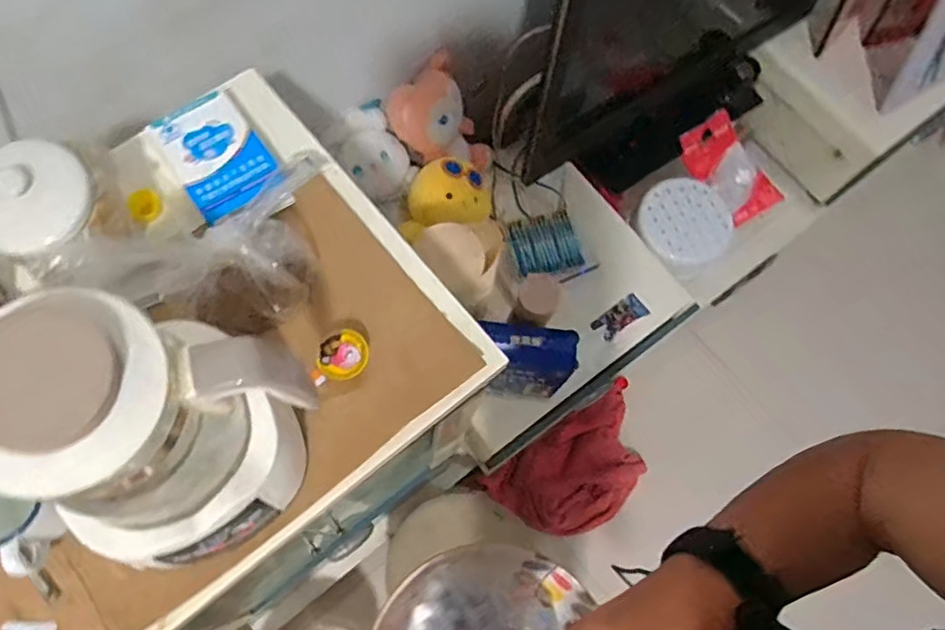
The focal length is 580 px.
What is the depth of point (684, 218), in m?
1.16
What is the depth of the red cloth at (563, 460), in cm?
129.7
